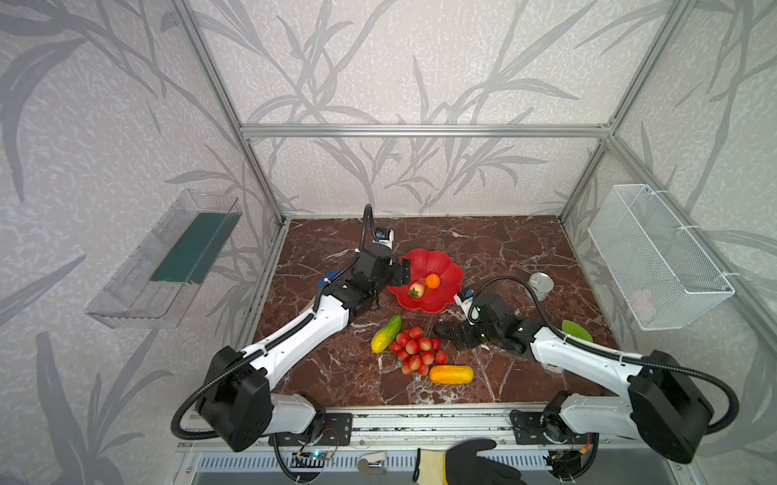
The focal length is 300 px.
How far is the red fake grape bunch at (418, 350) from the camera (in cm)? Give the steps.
Actual span: about 12.9 cm
Endpoints: (407, 329), (429, 371)
Span in pixels = sqrt((429 - 407)^2 + (371 - 329)^2) = 47 px
Depth = focal length * actual span / span in pixels = 300 * 12.9 / 47 = 82.3 cm
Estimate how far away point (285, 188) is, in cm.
115.8
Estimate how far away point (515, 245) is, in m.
1.152
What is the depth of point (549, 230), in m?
1.204
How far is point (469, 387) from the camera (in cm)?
82.4
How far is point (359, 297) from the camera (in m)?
0.584
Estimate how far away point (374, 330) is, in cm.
92.7
